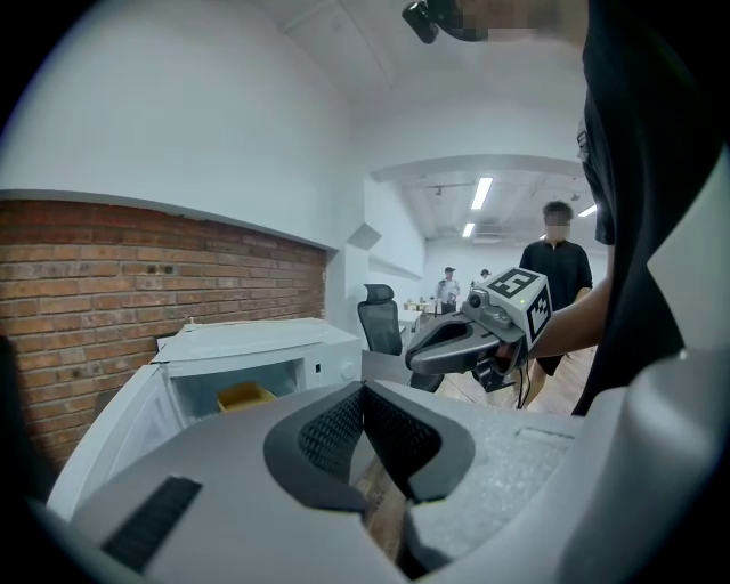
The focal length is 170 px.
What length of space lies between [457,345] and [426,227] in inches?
210.65

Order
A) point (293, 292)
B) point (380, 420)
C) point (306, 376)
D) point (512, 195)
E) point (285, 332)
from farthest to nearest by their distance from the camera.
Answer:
point (512, 195), point (293, 292), point (285, 332), point (306, 376), point (380, 420)

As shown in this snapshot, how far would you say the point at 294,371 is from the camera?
17.17 inches

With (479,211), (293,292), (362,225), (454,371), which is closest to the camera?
(454,371)

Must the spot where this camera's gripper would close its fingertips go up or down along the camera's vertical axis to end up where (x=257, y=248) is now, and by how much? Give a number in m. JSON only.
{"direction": "up", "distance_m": 0.304}

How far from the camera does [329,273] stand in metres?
1.379

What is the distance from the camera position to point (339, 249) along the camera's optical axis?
4.312ft

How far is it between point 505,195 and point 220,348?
444.5cm

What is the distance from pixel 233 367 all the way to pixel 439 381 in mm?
1347

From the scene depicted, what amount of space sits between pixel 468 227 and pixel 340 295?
4.242 metres

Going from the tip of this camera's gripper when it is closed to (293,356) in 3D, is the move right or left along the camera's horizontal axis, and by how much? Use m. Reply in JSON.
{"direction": "left", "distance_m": 0.164}

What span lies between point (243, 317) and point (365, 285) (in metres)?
0.905

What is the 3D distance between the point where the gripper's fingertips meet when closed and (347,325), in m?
1.272

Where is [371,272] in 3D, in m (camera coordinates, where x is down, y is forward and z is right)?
(-0.280, 2.218, 0.079)

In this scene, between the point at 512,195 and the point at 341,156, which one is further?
the point at 512,195

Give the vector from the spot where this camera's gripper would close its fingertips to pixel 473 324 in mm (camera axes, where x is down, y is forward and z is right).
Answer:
(-14, 89, 132)

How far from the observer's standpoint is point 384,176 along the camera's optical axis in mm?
1340

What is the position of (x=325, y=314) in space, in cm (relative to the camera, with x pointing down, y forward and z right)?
(17.2, 140.7, -32.9)

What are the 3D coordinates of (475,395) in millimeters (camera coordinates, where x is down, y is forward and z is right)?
(1079, 1490, 1163)

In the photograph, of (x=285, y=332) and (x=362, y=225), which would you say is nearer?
(x=285, y=332)

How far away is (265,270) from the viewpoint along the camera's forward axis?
0.900 meters

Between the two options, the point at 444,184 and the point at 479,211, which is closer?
the point at 444,184

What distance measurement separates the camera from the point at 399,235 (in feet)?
9.497

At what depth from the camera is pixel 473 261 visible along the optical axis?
15.029 ft

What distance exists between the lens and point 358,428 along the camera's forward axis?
0.287 feet

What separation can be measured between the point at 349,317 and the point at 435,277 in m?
4.372

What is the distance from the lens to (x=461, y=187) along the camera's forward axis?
2655mm
